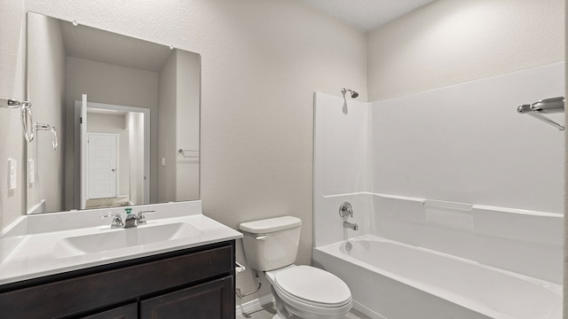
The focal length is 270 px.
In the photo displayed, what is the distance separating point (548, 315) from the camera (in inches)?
62.7

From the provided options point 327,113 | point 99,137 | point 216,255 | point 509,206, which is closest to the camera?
point 216,255

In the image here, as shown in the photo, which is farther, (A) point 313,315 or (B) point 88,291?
(A) point 313,315

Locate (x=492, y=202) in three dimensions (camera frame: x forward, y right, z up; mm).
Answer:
(2018, 1561, -323)

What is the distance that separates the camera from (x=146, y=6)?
64.5 inches

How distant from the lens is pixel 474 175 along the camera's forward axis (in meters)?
2.11

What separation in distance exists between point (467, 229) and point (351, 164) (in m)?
1.09

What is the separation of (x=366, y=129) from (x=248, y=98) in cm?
141

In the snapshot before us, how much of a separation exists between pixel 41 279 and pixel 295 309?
48.5 inches

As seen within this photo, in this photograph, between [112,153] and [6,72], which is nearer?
[6,72]

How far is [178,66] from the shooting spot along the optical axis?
1.76 m

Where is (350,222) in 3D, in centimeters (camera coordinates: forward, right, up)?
(266, 65, -63)

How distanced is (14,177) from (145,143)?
637 millimetres

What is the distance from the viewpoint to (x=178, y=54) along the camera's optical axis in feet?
5.77

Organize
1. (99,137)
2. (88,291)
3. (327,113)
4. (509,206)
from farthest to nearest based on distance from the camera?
(327,113) → (509,206) → (99,137) → (88,291)

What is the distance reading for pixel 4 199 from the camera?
41.1 inches

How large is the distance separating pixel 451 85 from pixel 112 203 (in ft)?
8.73

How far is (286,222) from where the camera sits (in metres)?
2.07

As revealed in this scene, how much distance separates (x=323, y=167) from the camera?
2535 mm

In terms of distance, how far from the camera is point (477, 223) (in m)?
2.06

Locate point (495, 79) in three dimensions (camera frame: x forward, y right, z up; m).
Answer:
(2.01, 1.58, 0.60)

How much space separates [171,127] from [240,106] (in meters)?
0.52

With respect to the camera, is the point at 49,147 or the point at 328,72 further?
the point at 328,72
